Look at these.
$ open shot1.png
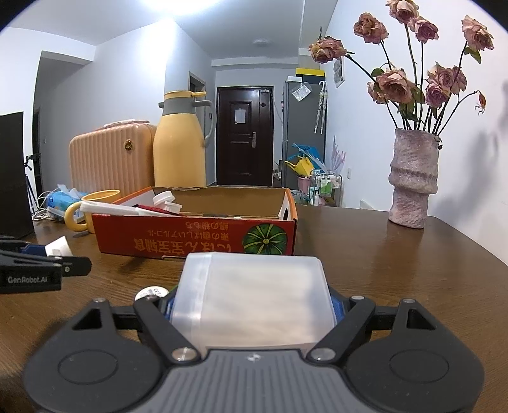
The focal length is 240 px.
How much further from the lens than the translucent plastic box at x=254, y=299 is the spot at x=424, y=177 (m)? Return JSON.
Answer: {"value_m": 0.33}
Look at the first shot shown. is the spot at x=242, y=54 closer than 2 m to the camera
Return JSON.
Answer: {"value": false}
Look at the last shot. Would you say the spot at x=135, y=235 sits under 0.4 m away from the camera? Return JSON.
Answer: {"value": true}
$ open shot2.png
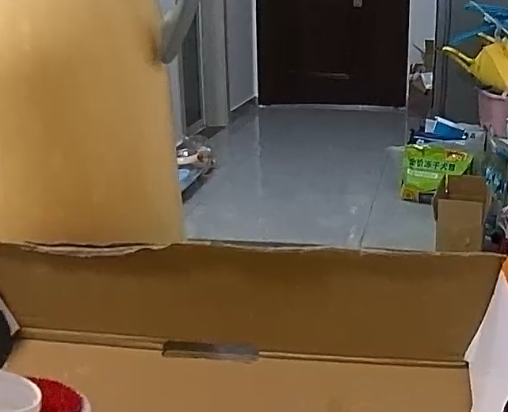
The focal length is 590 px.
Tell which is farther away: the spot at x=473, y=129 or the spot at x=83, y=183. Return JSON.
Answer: {"value": "spot at x=473, y=129"}
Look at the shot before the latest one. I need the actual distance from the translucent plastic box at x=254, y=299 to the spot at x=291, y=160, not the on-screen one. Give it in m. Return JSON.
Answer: {"value_m": 2.91}
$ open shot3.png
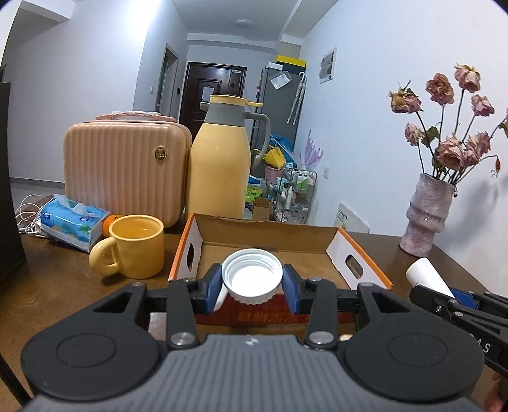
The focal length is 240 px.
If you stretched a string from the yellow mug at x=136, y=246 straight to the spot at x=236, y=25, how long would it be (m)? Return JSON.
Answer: {"value_m": 4.20}
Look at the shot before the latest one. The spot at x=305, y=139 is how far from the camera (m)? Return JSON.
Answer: {"value_m": 3.84}
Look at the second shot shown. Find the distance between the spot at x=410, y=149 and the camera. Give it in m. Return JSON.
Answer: {"value_m": 2.60}
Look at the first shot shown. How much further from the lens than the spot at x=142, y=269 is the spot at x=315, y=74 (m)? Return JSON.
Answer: {"value_m": 2.31}
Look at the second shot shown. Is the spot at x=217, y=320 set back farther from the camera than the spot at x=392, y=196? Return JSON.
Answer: {"value": false}
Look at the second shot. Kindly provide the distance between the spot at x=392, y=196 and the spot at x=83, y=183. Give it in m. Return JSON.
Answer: {"value_m": 2.54}
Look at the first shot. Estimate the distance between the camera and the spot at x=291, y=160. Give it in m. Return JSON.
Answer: {"value_m": 2.84}
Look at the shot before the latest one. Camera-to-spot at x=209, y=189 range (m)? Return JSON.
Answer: {"value_m": 3.09}
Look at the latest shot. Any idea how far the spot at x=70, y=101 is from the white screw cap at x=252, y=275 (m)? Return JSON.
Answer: {"value_m": 3.28}
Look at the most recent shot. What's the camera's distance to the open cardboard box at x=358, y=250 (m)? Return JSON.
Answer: {"value_m": 0.43}
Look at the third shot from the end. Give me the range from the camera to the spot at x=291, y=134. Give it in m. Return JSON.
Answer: {"value_m": 2.86}
